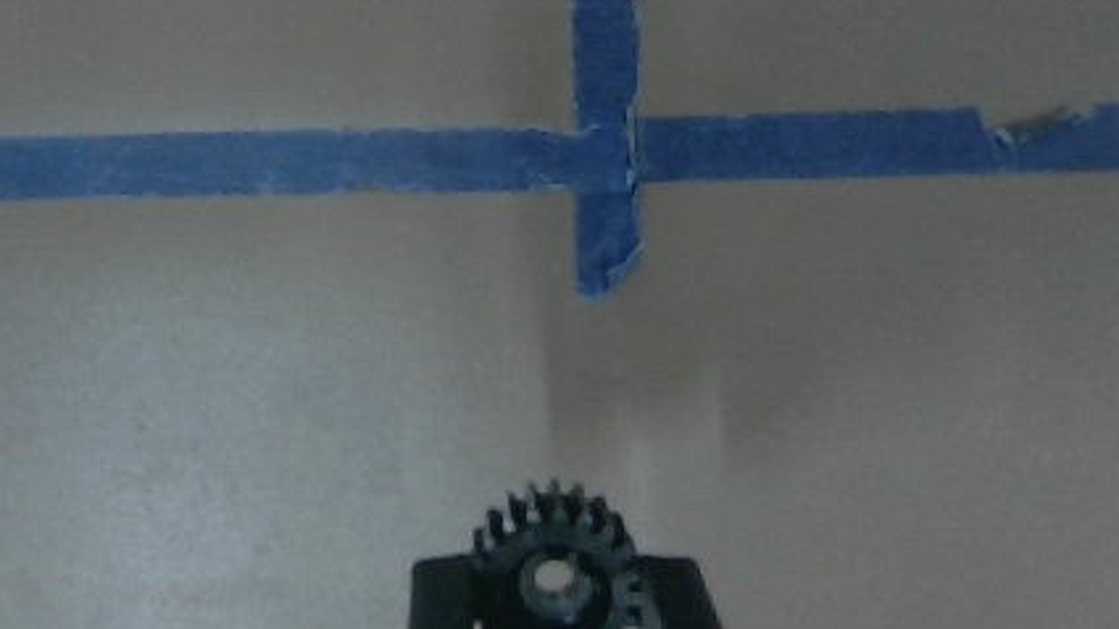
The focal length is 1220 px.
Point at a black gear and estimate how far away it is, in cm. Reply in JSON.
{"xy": [559, 590], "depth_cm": 15.3}
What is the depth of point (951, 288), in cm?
18.5
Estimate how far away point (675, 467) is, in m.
0.192
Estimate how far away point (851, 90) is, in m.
0.182
